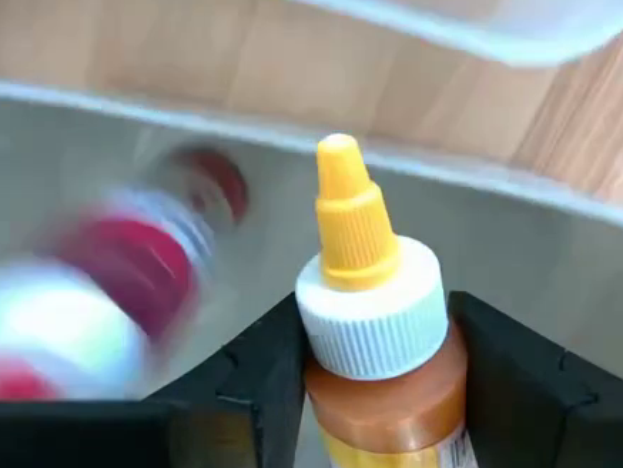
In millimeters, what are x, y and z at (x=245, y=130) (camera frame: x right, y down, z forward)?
(-22, -35, 155)

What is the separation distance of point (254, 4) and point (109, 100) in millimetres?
59

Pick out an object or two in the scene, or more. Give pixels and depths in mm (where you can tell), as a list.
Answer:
- red-capped jars (137, 261)
- yellow-tipped sauce bottle (371, 326): 76 mm

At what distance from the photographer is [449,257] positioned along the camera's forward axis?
0.526 feet

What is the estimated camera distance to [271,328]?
0.274 feet

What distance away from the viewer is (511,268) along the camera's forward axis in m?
0.159

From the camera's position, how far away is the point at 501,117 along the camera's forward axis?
5.69 inches

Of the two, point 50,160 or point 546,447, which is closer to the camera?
point 546,447

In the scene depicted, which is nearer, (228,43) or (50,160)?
(228,43)

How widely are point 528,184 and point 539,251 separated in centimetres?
2.5

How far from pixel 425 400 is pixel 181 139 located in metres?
0.119

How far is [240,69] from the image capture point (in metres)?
0.149

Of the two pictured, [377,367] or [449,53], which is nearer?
[377,367]

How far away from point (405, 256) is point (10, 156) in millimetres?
156

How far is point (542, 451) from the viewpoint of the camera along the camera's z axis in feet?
0.205

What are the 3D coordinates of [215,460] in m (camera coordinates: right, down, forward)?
(-0.010, 0.023, 0.047)

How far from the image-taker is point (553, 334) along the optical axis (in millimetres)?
168

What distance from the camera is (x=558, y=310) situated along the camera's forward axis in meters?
0.164
